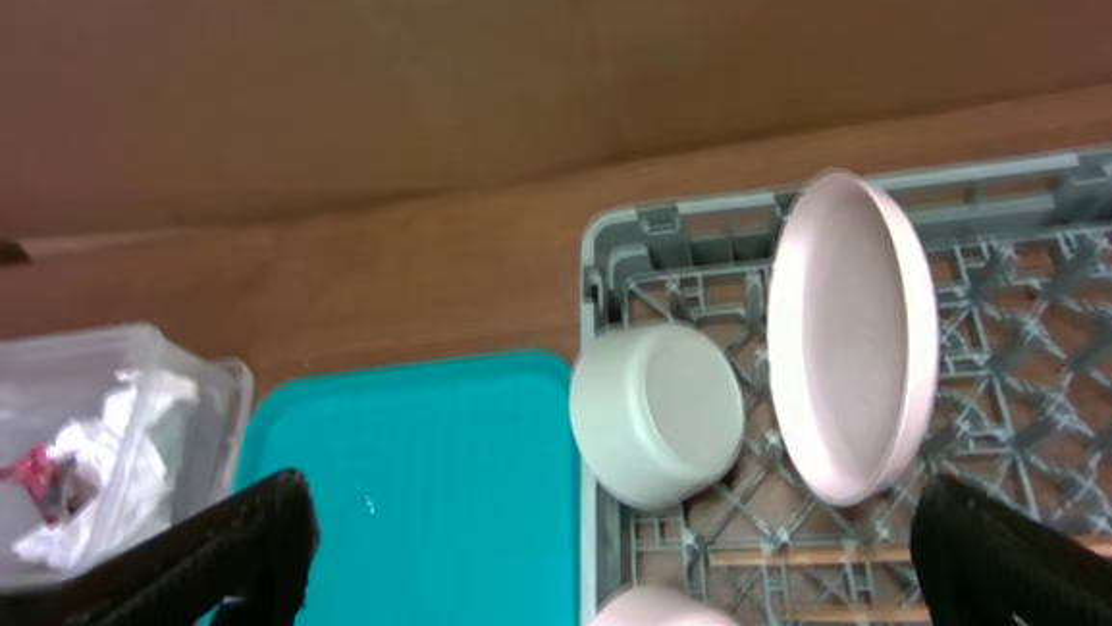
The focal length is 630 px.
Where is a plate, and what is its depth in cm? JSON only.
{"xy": [854, 336], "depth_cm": 35.4}
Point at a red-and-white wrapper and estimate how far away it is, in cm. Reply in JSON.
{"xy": [41, 478], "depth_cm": 51.7}
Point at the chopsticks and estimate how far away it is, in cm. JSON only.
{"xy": [810, 553], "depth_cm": 40.2}
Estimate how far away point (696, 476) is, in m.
0.36
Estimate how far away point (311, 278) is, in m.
0.61
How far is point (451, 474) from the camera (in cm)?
49.2
